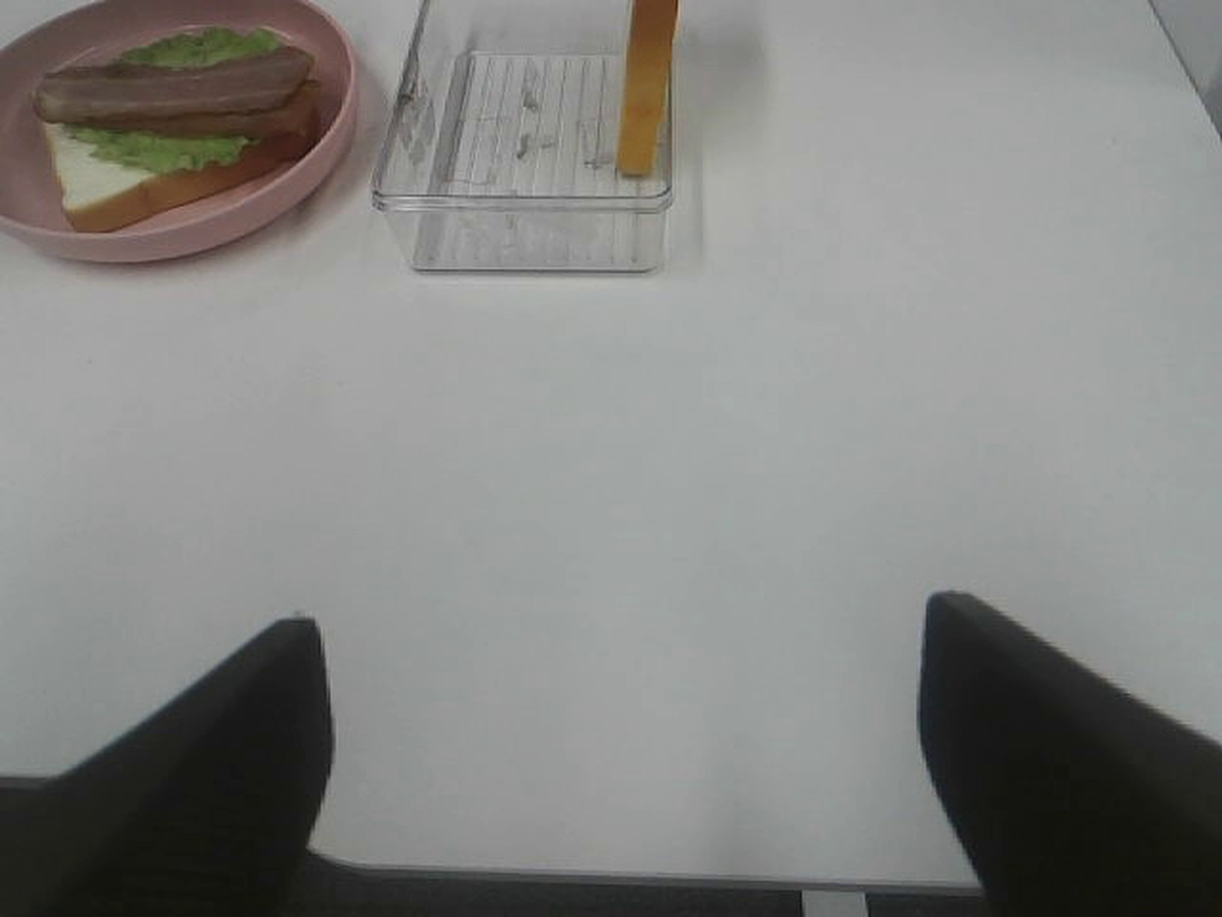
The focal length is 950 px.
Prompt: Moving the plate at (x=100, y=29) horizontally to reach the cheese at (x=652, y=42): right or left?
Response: right

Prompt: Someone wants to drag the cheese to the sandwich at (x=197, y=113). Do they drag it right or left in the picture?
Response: left

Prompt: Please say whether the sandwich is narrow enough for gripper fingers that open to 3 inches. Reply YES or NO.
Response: NO

